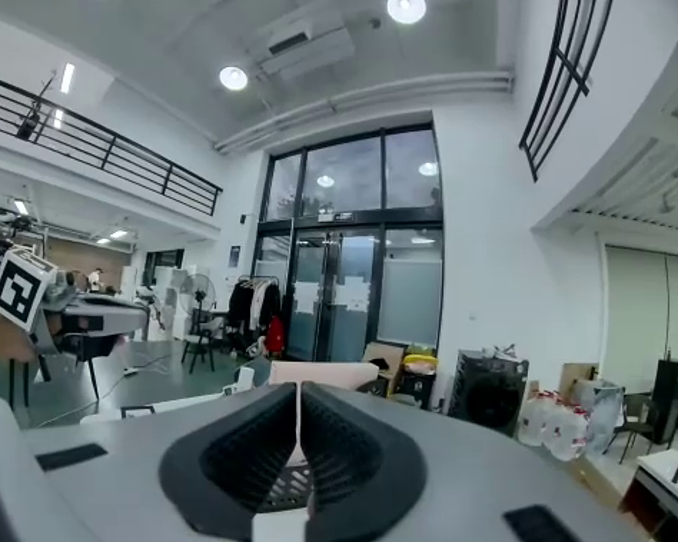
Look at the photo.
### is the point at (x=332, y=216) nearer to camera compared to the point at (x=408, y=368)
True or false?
false

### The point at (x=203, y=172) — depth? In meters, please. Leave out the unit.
4.26

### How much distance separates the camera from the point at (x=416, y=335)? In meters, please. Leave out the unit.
3.05

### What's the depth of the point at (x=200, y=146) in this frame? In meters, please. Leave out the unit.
4.15

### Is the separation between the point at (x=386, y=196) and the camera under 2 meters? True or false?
false

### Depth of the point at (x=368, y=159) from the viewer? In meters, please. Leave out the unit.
3.82

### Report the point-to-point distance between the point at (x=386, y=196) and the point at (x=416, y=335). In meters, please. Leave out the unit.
2.24

